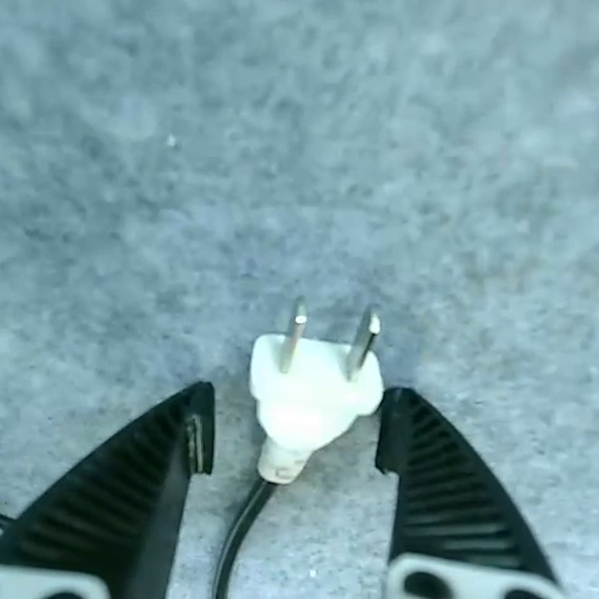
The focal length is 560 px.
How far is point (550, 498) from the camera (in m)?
0.128
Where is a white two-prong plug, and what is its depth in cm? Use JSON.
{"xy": [316, 393], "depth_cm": 10.1}
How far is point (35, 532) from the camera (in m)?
0.084
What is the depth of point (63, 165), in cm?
8.6
